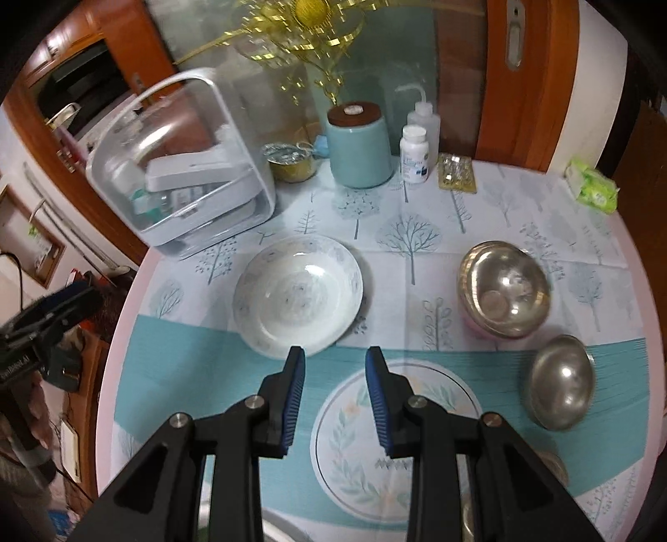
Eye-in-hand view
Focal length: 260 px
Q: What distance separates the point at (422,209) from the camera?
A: 386 mm
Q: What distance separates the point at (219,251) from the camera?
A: 427 mm
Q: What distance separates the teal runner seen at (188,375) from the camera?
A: 323 mm
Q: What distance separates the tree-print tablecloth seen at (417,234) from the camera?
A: 365 mm
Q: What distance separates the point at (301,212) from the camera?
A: 431 mm
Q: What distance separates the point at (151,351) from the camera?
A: 356 mm
